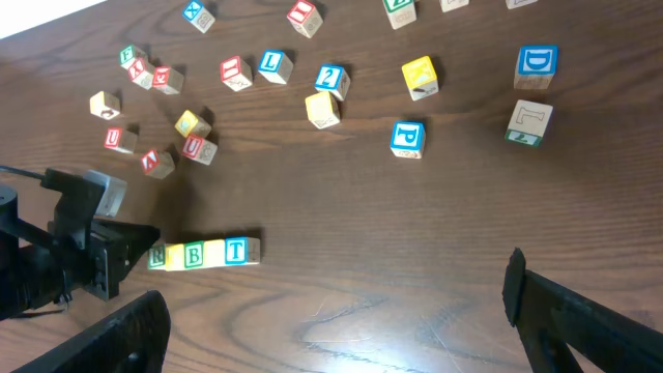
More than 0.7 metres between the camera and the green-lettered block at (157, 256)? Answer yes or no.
No
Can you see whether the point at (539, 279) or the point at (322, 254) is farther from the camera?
point at (322, 254)
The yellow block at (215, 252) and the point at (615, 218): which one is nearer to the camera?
point at (615, 218)
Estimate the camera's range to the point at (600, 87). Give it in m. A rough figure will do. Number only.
0.32
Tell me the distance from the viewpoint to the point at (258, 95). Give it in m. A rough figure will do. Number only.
0.46
